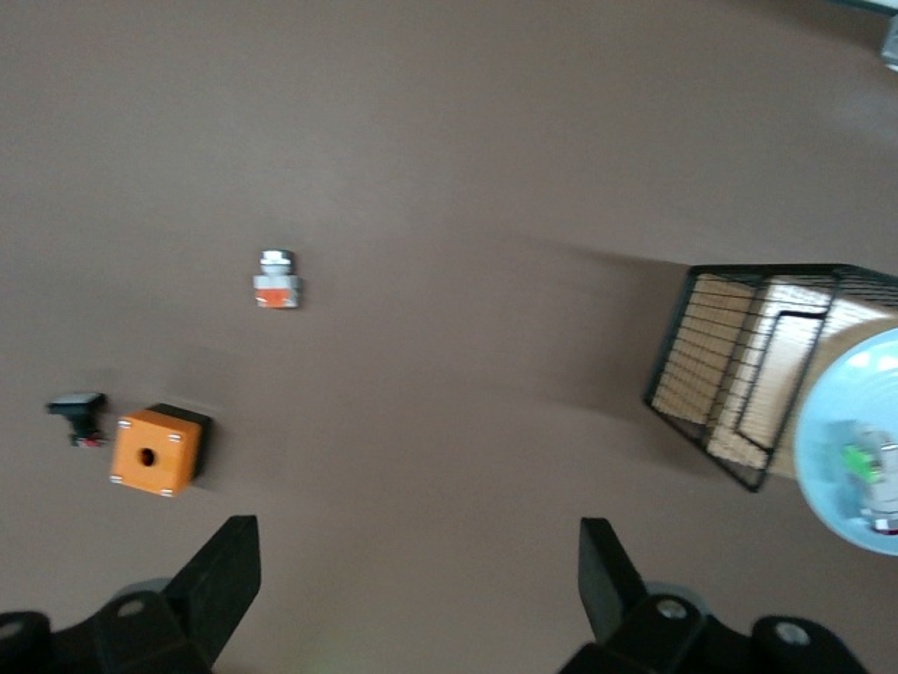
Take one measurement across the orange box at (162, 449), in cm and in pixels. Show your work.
Actual size ≈ 8.5 cm
Edges: (119, 437), (198, 459)
Size in pixels = √((198 − 119)² + (459 − 437)²) = 82 px
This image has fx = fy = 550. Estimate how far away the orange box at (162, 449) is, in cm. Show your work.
Depth = focal length × actual size ÷ size in pixels = 550 × 8.5 ÷ 82 = 57.0 cm
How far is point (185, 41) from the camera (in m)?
0.582
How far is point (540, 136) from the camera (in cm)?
57.0
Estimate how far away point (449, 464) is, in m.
0.626
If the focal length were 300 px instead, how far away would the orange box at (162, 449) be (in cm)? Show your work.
Depth = focal length × actual size ÷ size in pixels = 300 × 8.5 ÷ 82 = 31.1 cm
